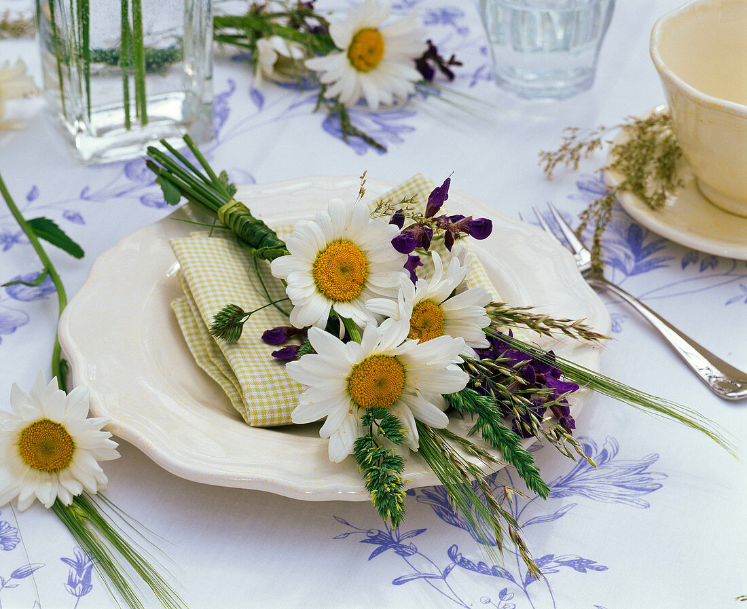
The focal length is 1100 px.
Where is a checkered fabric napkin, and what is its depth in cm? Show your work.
Location: (245, 289)
Opposite edges: (191, 352), (433, 186)
Apparent size = √((433 − 191)² + (352 − 186)²) = 293 px
Actual size ≈ 13.7 cm
Distance = focal length × actual size / apparent size = 1100 × 13.7 / 293 = 51.4 cm
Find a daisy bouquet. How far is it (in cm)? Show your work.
Location: (408, 344)
Opposite edges: (152, 147), (726, 447)
Apparent size = √((726 − 152)² + (447 − 147)²) = 648 px
Actual size ≈ 27.1 cm
Distance = focal length × actual size / apparent size = 1100 × 27.1 / 648 = 46.0 cm
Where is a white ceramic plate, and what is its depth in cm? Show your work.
Location: (198, 409)
Opposite edges: (75, 383), (587, 285)
Apparent size = √((587 − 75)² + (383 − 285)²) = 521 px
Actual size ≈ 23.6 cm
Distance = focal length × actual size / apparent size = 1100 × 23.6 / 521 = 49.8 cm
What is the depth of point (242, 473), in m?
0.438
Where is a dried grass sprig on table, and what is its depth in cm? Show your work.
Location: (627, 162)
Opposite edges: (576, 228), (672, 131)
Apparent size = √((672 − 576)² + (228 − 131)²) = 136 px
Actual size ≈ 7.9 cm
Distance = focal length × actual size / apparent size = 1100 × 7.9 / 136 = 63.9 cm
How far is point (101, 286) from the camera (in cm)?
52.1
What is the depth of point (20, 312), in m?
0.563
